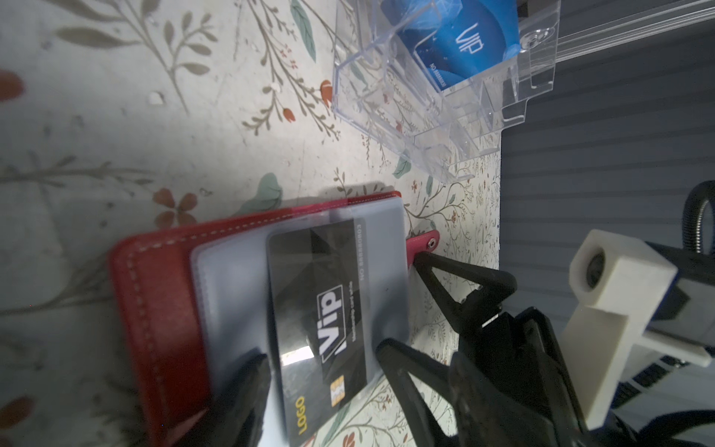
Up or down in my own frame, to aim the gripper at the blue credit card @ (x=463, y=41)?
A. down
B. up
B

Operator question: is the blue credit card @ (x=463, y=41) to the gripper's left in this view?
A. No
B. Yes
A

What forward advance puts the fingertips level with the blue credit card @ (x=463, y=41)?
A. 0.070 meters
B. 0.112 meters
B

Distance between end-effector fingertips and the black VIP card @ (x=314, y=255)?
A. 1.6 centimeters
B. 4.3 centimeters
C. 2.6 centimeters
B

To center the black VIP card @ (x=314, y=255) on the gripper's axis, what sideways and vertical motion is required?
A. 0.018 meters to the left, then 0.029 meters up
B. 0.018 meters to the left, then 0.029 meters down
A

